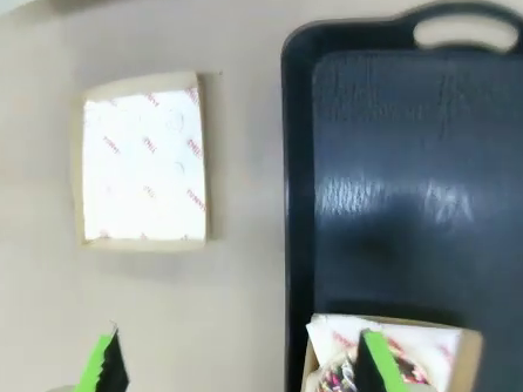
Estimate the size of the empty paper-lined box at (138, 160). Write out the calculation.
True size ≈ 16.3 cm
Edge pixels: (133, 77), (145, 250)
Size in the image = √((145 − 133)² + (250 − 77)²) = 173 px
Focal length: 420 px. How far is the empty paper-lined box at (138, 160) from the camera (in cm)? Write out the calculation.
Distance from the camera = focal length × true size / size in the image = 420 × 16.3 / 173 = 39.6 cm
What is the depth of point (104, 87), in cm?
38.6
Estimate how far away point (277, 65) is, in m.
0.328
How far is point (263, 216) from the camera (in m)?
0.352
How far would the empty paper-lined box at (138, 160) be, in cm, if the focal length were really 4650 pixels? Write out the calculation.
Distance from the camera = focal length × true size / size in the image = 4650 × 16.3 / 173 = 438.1 cm
